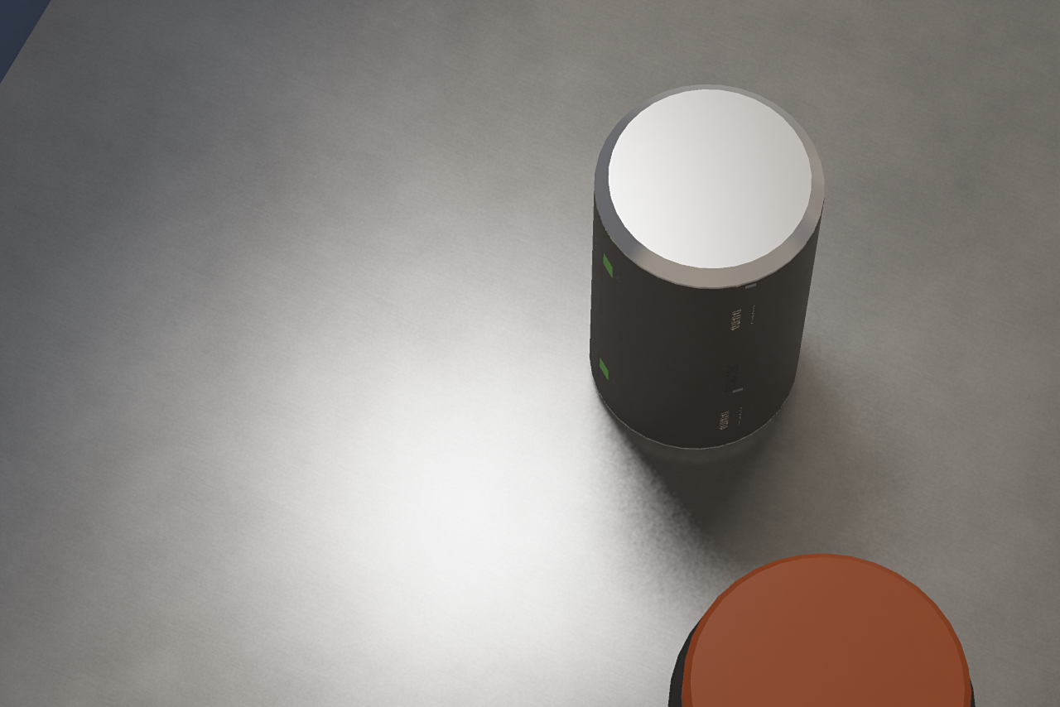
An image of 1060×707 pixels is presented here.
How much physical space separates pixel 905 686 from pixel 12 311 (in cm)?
33.3

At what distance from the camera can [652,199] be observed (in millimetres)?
961

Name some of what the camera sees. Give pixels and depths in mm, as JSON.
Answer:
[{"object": "can", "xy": [702, 263], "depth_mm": 952}]

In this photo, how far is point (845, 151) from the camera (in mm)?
1106

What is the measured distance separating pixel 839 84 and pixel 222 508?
0.818 ft

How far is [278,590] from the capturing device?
1.041 meters

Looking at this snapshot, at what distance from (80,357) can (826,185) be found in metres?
0.248

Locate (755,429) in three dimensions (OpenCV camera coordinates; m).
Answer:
(0.071, 0.024, 1.057)

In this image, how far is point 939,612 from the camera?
36.36 inches

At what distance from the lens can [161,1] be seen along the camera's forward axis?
1.132 meters

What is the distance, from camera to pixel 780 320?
0.992 m

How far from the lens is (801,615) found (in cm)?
92.2

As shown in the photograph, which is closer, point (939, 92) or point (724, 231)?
point (724, 231)

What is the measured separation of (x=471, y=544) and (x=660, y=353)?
3.74 inches

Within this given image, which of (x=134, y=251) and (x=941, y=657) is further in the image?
(x=134, y=251)

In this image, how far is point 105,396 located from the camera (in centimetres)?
107.0

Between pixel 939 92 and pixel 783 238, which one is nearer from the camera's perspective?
pixel 783 238

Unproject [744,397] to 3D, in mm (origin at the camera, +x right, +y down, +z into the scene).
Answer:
(65, 13, 1028)
